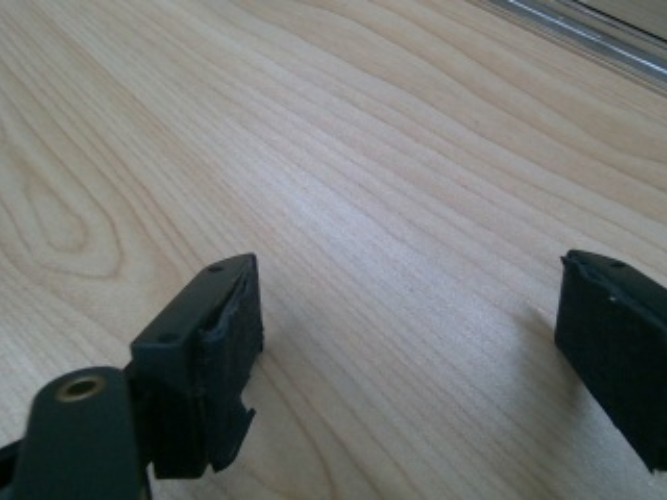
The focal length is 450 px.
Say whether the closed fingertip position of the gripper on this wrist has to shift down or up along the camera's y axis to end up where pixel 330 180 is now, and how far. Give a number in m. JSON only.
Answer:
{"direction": "up", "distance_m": 0.028}

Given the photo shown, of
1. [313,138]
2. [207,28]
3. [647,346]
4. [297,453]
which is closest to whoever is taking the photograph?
[647,346]

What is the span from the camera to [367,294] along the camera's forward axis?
0.362 feet

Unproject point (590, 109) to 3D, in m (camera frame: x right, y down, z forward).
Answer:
(0.081, -0.044, 0.136)

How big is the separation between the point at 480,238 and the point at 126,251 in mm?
93

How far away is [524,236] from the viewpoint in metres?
0.115

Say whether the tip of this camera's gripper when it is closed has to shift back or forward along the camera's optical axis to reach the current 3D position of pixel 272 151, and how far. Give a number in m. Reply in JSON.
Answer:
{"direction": "forward", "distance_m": 0.025}

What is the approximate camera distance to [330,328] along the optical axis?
107mm

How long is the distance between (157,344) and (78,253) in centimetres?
7.5

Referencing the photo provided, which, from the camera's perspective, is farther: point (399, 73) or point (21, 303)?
point (399, 73)

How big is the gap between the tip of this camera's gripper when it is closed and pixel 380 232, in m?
0.017

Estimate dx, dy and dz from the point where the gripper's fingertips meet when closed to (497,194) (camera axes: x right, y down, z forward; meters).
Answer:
(0.027, -0.024, 0.011)

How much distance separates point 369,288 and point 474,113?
0.068 m

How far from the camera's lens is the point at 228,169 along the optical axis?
134 mm

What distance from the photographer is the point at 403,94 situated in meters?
0.144

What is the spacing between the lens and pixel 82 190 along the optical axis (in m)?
0.134

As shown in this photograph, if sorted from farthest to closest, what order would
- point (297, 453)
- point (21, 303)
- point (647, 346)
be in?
point (21, 303), point (297, 453), point (647, 346)

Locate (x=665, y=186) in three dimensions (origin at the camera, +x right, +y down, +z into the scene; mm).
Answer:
(94, -18, 120)

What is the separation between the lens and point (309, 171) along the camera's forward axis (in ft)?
0.430

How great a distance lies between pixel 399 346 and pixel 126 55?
0.139m

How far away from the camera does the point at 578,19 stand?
0.158 m

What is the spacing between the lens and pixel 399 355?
0.102 metres

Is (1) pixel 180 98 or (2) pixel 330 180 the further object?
(1) pixel 180 98

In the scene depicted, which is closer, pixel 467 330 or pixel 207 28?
pixel 467 330

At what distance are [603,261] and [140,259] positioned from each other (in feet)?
0.352

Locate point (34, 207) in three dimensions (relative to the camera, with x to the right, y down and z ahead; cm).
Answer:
(-8.2, -1.2, 13.2)

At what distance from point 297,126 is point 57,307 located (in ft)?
0.264
